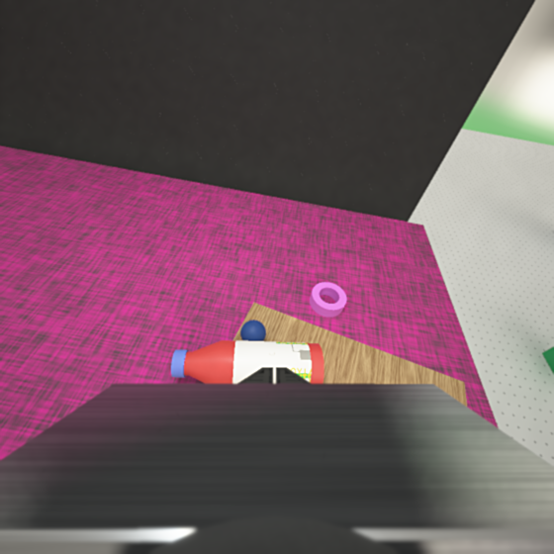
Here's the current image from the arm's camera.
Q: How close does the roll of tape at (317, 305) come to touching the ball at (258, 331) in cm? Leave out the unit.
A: 9
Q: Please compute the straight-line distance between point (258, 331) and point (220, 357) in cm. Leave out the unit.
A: 7
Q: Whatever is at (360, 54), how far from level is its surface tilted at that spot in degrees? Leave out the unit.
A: 90
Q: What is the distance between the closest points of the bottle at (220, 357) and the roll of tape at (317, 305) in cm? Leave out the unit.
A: 7
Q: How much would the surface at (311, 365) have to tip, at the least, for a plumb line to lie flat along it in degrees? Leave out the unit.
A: 67
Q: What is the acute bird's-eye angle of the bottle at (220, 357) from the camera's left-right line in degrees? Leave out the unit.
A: 2
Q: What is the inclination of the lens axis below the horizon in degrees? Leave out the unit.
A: 47
